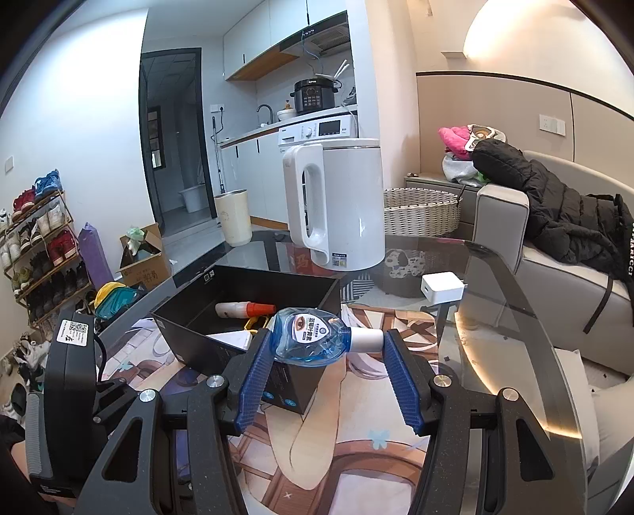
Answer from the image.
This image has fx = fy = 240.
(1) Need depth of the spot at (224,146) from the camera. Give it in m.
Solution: 2.104
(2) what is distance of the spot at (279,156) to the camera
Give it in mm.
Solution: 1597
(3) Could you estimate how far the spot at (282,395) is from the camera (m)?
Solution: 0.178
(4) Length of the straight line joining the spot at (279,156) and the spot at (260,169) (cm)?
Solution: 31.7
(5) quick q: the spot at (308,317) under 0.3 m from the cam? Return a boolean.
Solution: True
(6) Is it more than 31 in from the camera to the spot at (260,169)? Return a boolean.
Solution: True
